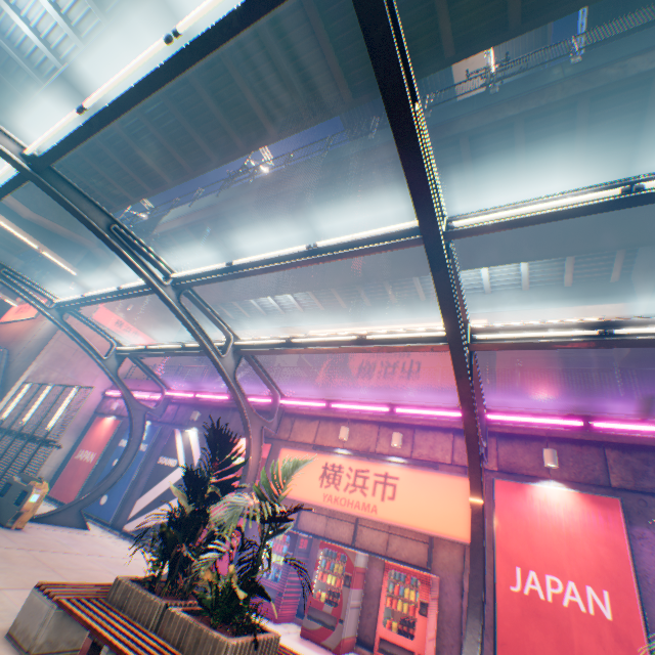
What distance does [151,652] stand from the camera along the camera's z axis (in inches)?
151

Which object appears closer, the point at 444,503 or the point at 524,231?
the point at 444,503

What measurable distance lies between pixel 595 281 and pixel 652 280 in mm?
3215

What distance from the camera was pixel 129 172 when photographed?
17219 millimetres

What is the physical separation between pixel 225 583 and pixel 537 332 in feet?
23.5

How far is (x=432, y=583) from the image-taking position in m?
7.69

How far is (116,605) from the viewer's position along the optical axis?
4.83 meters

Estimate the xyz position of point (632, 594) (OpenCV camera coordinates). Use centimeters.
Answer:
(623, 544, 668)

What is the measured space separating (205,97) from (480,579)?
17.5 metres

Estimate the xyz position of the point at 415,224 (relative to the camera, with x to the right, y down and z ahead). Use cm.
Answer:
(148, -174, 553)

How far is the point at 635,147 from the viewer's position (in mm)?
11016

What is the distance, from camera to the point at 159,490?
46.0ft

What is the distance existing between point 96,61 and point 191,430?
14.7m

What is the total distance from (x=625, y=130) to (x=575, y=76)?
2.44 meters

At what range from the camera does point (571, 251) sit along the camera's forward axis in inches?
514

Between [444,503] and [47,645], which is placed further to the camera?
[444,503]

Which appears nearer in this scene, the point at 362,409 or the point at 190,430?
the point at 362,409

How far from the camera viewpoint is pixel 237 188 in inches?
752

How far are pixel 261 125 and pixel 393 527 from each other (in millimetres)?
15674

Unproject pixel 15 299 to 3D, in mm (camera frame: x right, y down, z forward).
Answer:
(-27863, -2516, 29281)

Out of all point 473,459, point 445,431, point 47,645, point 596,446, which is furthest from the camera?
point 445,431

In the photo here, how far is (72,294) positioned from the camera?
21.8 meters

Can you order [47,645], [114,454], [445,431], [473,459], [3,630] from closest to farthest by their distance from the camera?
[47,645]
[3,630]
[473,459]
[445,431]
[114,454]
